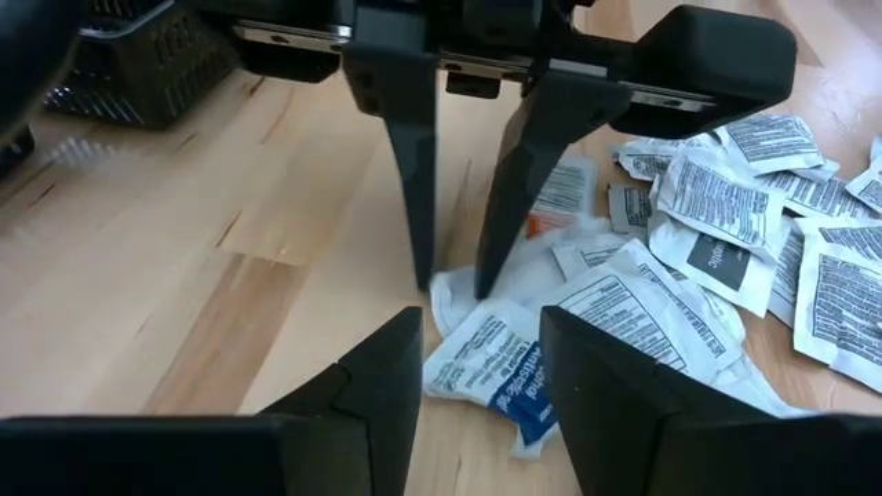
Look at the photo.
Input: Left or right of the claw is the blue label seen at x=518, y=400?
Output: right
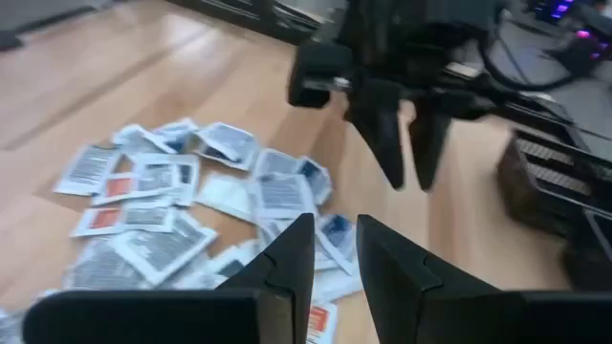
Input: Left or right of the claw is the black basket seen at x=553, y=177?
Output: right
